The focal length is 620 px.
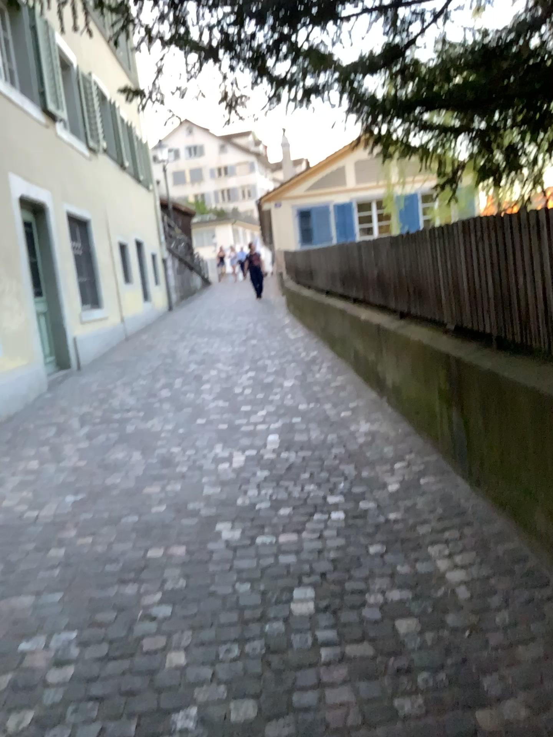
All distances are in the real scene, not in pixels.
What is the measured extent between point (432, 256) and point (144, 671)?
9.08ft

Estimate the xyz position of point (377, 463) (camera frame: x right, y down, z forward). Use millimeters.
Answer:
(659, 665, 3980)

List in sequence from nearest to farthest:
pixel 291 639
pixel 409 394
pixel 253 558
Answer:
pixel 291 639 → pixel 253 558 → pixel 409 394

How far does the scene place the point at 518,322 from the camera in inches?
109

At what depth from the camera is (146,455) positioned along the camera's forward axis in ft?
14.8

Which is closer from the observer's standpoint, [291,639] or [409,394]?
[291,639]

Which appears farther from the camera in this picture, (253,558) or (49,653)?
(253,558)

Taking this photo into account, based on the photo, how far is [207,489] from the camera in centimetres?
378

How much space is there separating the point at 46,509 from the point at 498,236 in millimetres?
2896

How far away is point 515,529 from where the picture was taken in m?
2.77

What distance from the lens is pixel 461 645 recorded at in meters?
2.18

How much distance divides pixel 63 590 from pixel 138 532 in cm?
58

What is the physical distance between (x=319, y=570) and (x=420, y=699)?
2.84ft

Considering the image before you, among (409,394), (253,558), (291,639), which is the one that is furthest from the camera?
(409,394)

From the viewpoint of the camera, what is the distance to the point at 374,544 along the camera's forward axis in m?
2.95

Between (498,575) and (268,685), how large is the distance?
1.09 metres

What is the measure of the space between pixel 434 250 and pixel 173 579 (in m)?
2.37

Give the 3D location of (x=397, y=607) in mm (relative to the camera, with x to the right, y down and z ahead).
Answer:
(482, 973, 2430)

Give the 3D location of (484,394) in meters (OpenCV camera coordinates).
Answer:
(1.00, 0.16, 2.95)

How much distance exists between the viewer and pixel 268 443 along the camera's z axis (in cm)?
455

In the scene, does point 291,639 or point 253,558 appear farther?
point 253,558

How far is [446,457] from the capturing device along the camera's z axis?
146 inches

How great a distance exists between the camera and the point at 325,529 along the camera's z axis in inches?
124
